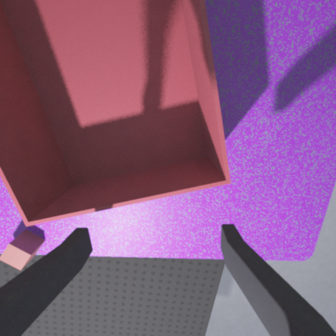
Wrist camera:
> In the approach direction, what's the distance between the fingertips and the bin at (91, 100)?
10.4 centimetres
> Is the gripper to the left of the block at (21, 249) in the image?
no
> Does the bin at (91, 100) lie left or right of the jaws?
left
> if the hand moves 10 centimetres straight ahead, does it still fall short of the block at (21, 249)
no
